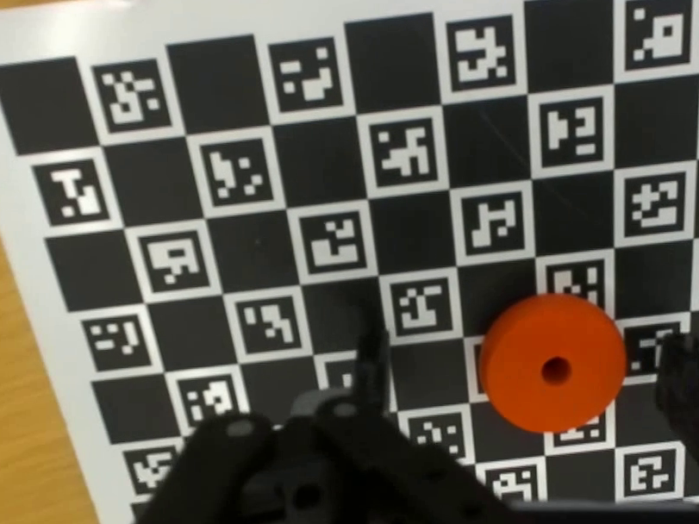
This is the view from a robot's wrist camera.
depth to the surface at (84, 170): 6.2 inches
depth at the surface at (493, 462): 6.9 inches
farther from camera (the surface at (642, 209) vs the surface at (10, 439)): The surface at (10, 439)
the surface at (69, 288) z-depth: 6.6 inches
